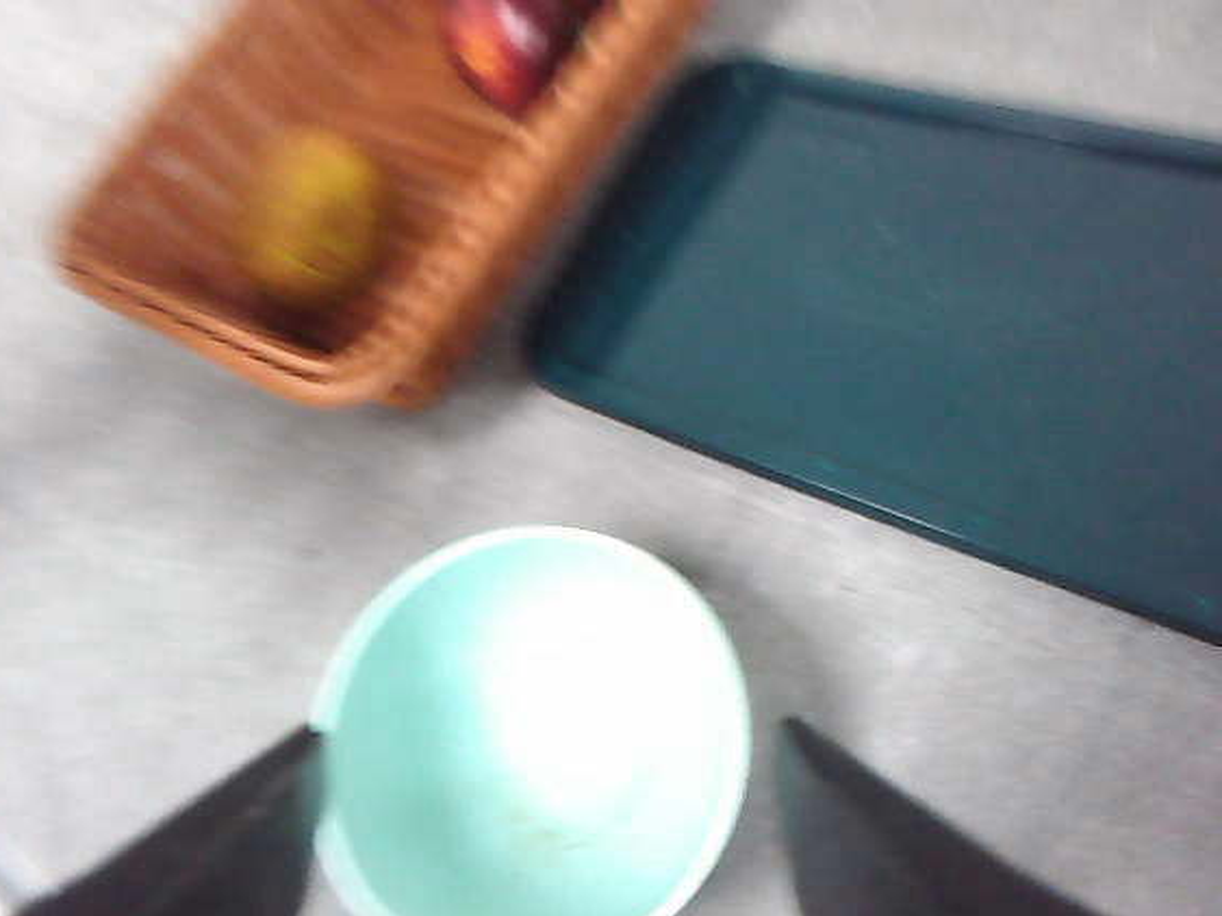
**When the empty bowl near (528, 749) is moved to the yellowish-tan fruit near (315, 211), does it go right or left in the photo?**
left

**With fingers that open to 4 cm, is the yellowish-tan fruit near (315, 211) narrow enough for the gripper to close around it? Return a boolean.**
false

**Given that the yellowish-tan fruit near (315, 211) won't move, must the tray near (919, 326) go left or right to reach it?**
left

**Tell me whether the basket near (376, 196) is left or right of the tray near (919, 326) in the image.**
left

